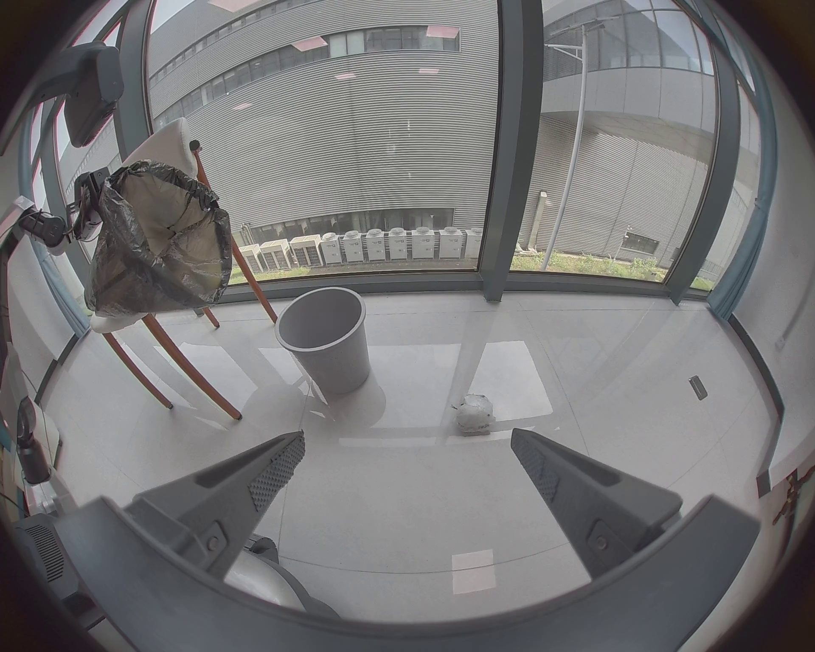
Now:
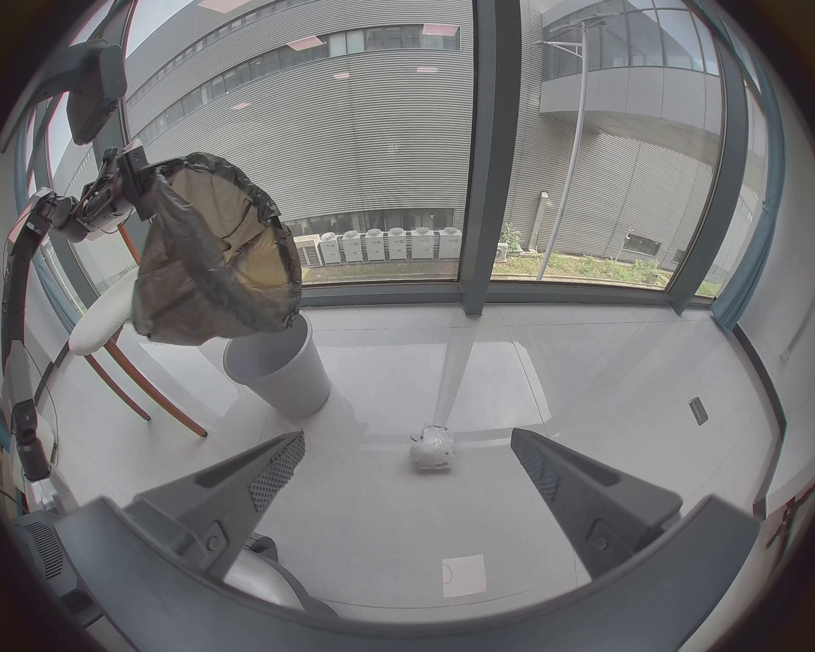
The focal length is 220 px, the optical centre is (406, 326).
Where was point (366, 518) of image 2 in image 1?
[416, 486]
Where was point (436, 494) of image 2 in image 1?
[480, 458]
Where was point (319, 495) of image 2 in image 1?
[367, 468]
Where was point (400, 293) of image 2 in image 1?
[424, 281]
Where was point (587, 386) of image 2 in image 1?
[597, 363]
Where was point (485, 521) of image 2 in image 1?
[526, 479]
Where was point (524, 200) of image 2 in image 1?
[536, 198]
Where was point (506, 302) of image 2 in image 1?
[519, 291]
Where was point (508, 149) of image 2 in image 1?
[530, 152]
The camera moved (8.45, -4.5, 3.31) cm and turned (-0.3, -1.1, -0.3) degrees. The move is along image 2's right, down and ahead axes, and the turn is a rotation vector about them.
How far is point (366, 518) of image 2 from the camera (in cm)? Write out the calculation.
Match in image 1: (416, 486)
Lens distortion: too large to triangulate
Depth ≈ 27.6 cm
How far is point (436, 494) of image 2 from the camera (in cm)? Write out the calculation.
Match in image 1: (480, 458)
Lens distortion: too large to triangulate
Depth ≈ 30.2 cm
